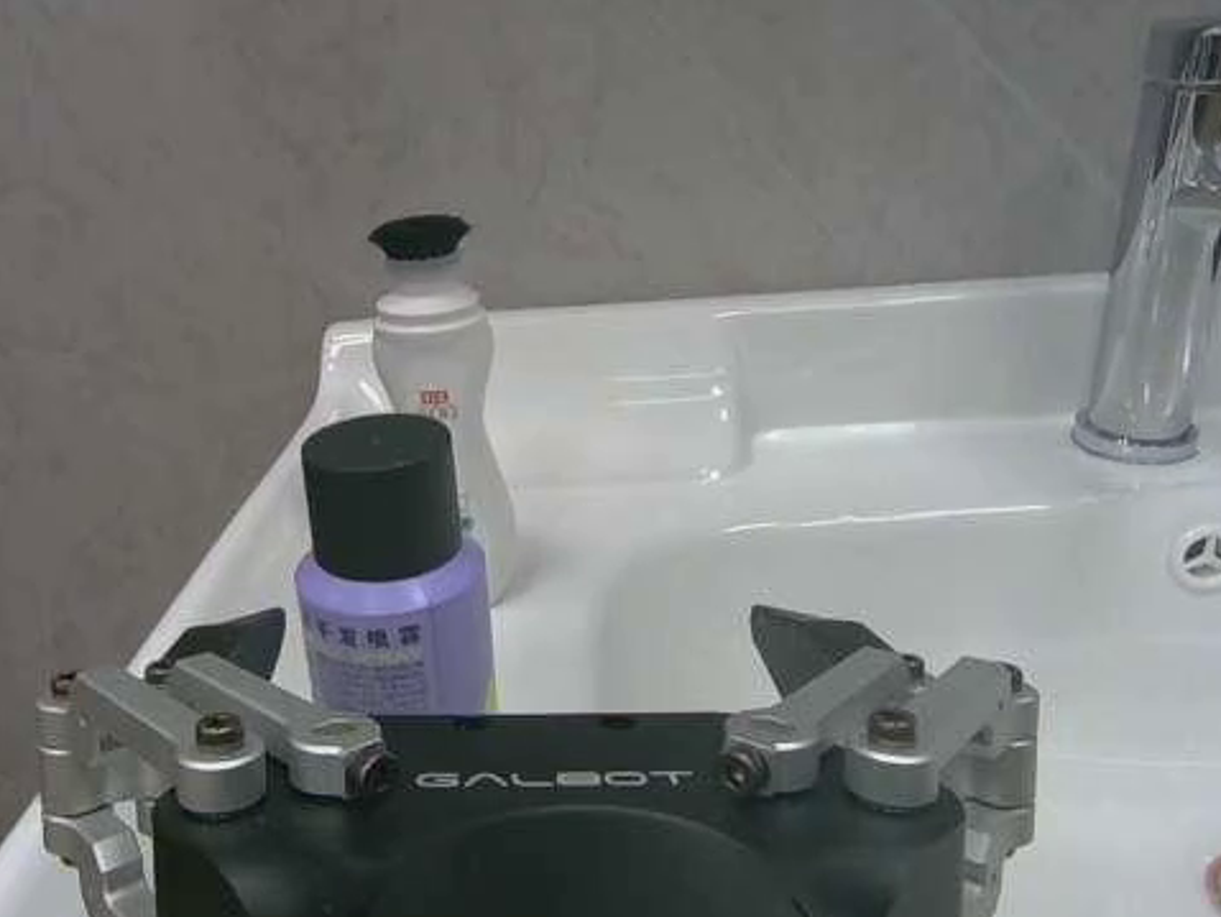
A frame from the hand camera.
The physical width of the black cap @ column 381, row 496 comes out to 3 cm.
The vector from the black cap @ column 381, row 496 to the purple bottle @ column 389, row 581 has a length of 2 cm.
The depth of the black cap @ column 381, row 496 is 21 cm.
